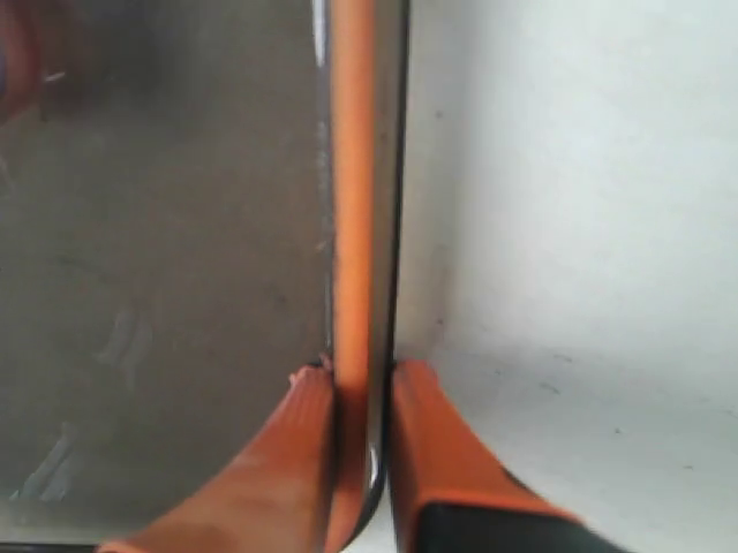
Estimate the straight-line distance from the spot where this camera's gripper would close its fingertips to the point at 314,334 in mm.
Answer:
23

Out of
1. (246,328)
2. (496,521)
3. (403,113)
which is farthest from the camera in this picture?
(246,328)

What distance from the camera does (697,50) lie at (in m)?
0.11

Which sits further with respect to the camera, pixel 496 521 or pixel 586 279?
pixel 586 279

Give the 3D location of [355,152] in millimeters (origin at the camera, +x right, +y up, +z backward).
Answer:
(-2, 16, -90)

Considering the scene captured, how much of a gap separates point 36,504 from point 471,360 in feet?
0.43

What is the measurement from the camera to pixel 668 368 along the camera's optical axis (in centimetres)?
13.5

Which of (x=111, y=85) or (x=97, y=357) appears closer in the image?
(x=111, y=85)

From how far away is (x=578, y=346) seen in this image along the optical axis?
0.442 feet

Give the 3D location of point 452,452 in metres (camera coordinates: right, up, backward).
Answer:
(0.012, -0.029, -0.082)

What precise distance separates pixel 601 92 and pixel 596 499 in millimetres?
106

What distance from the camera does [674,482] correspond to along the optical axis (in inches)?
5.82

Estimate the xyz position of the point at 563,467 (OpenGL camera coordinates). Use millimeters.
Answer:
(51, -56, -149)

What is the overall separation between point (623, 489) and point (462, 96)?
0.11 metres

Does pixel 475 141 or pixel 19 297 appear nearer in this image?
pixel 475 141

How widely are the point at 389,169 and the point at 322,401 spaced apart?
0.164ft

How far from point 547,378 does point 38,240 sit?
0.408ft

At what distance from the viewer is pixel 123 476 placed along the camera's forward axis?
0.525ft

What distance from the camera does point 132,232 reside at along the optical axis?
130 millimetres

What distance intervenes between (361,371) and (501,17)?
70mm

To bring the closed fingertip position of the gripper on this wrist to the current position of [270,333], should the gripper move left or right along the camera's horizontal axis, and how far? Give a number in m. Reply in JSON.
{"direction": "left", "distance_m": 0.023}

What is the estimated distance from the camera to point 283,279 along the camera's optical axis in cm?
13.2

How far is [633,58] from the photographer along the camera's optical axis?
0.11 m

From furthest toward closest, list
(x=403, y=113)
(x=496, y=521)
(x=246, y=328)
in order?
(x=246, y=328) → (x=403, y=113) → (x=496, y=521)

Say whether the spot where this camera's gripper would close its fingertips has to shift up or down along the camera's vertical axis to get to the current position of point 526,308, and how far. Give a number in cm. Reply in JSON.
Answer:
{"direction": "up", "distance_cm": 1.9}

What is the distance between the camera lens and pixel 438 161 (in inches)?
4.69

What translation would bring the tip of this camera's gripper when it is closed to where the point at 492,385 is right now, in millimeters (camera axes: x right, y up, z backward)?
(32, -1, -21)
